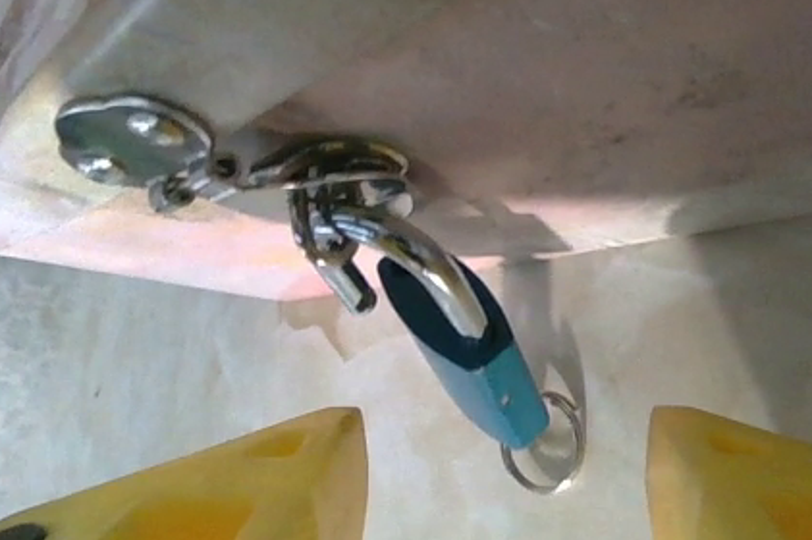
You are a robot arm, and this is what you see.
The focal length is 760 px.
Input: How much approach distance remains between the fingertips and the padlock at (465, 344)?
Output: ~0.009 metres
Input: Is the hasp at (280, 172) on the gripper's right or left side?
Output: left
